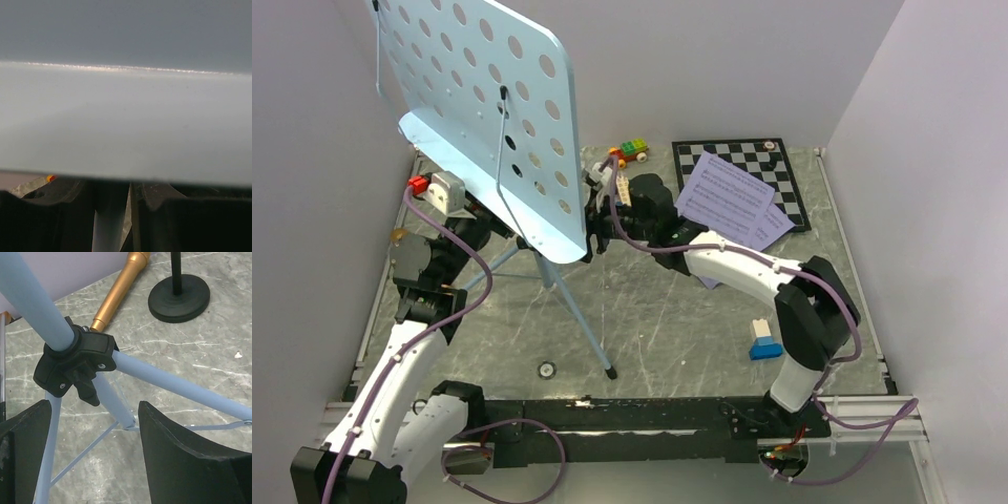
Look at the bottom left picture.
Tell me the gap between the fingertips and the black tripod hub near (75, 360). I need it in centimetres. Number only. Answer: 3.3
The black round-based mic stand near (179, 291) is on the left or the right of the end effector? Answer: right
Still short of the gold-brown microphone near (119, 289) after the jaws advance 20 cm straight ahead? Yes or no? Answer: Yes.
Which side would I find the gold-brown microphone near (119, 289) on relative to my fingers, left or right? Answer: right
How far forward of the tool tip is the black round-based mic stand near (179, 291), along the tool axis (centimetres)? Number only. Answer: 31.4
